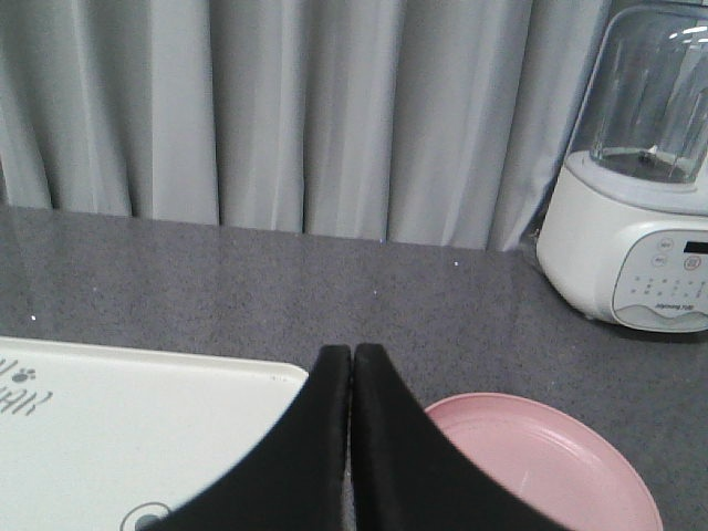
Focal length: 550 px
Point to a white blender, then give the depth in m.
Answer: (x=637, y=222), 0.589 meters
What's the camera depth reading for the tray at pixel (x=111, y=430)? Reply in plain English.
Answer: Its depth is about 0.461 meters.
